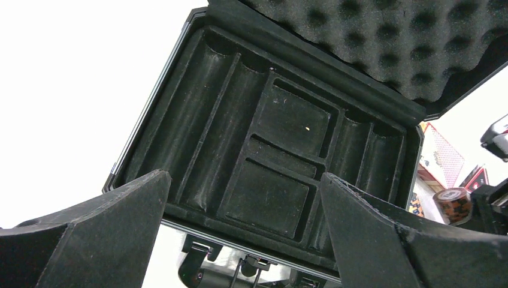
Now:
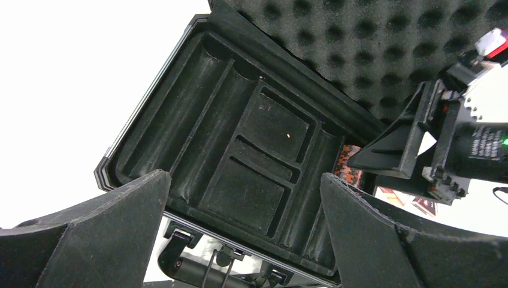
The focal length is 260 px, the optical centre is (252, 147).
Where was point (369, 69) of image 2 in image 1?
[395, 44]
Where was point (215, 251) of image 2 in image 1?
[240, 260]
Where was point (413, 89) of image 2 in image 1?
[451, 60]
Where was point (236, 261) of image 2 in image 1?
[262, 270]
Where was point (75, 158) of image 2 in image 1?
[87, 175]
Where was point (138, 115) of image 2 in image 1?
[143, 125]
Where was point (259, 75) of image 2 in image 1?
[270, 66]
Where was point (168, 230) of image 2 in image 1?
[186, 244]
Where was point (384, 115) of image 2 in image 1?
[417, 94]
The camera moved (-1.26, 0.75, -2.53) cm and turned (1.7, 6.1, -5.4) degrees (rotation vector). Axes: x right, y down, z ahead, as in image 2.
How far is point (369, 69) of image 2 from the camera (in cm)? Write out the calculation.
Same point in image 1: (395, 44)
Lens distortion: small
Without the rotation = (395, 44) rotated by (-1.7, -6.1, 5.4) degrees = (368, 70)
Disparity in x = 368 - 369 = -1 px, too small to triangulate
Depth by eye: about 33.1 cm
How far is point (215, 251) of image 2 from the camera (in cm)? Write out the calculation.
Same point in image 1: (240, 260)
Lens distortion: small
Without the rotation = (240, 260) rotated by (-1.7, -6.1, 5.4) degrees = (200, 268)
Disparity in y = 268 - 251 = 17 px
Pixels from centre = 268 - 147 = 121 px
Depth = (focal length * move down - pixels from centre * move ahead) / disparity = (260 * 0.75 - 121 * (-2.53)) / 17 = (195 - (-306.13)) / 17 = 501.13 / 17 = 29.5 cm
